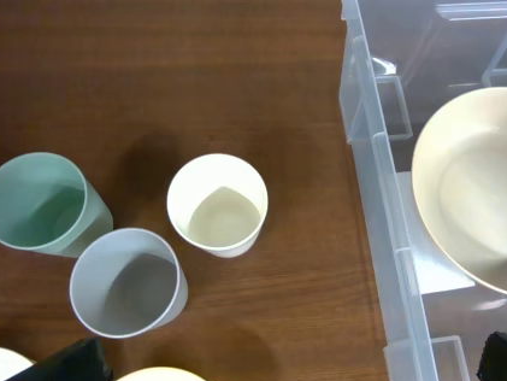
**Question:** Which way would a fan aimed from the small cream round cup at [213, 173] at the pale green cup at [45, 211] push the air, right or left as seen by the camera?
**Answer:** left

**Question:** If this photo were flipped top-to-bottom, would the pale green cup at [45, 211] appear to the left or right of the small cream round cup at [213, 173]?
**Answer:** left

